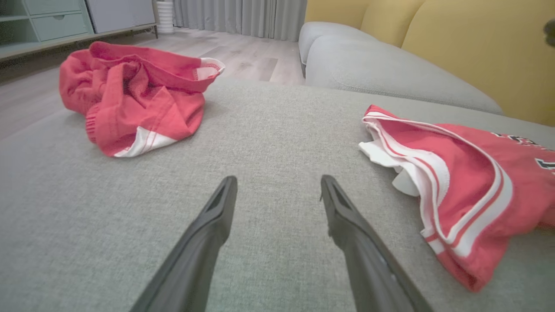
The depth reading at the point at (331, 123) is 0.275 m.
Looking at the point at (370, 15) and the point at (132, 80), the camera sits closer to the point at (132, 80).
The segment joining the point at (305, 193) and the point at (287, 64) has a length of 2.104 m.
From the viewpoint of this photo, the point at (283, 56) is 2.273 m away.
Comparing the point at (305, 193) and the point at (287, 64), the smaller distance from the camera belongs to the point at (305, 193).
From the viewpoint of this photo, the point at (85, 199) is 0.160 m away.
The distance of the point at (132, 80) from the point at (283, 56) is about 2.330 m.
